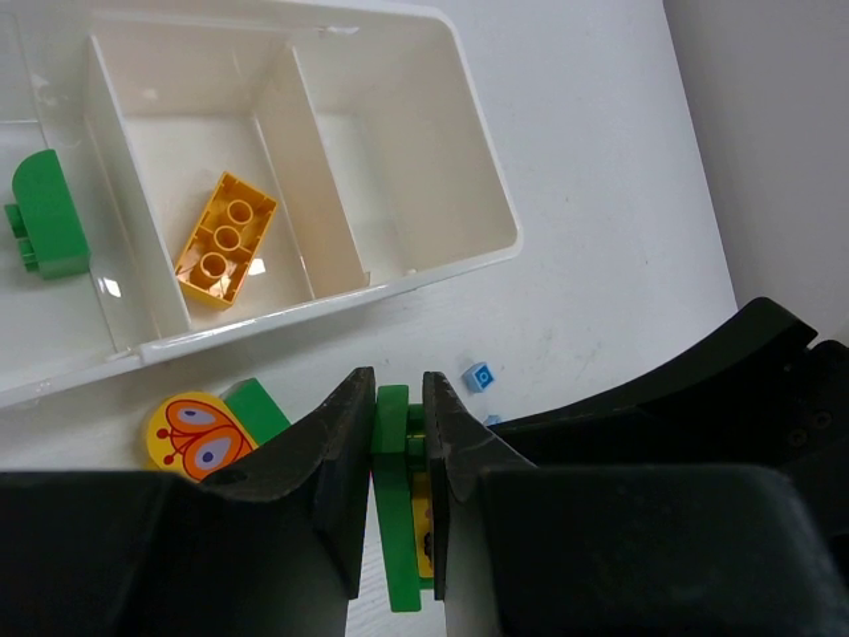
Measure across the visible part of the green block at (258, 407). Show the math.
True size: about 1.8 cm
Opposite edges: (241, 421), (271, 398)
Size in pixels = sqrt((271 - 241)^2 + (421 - 398)^2) = 38 px
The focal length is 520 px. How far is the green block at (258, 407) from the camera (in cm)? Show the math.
Distance from the camera = focal length * true size / size in pixels = 520 * 1.8 / 38 = 24.6 cm
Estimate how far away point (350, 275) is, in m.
0.265
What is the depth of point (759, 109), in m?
0.621
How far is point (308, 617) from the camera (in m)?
0.064
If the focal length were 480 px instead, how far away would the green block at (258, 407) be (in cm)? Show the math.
Distance from the camera = focal length * true size / size in pixels = 480 * 1.8 / 38 = 22.7 cm
